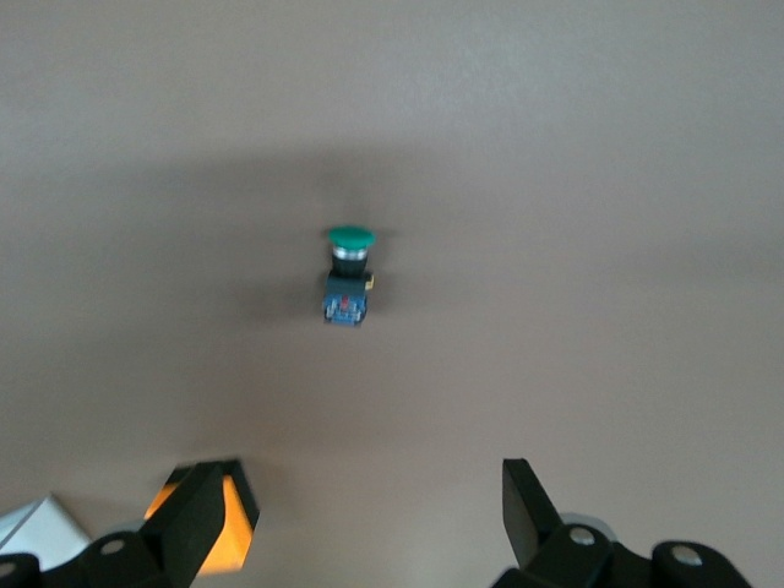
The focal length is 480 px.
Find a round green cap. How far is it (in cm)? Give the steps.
Location: (349, 238)
Edges: (330, 237), (375, 237)
Size in the image = 375 − 330 = 45 px
Actual size ≈ 3.6 cm
Distance from the camera = focal length × actual size ÷ size in the image = 480 × 3.6 ÷ 45 = 38.4 cm
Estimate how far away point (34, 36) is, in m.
0.351
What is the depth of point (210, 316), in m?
0.429
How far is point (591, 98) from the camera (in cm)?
36.4
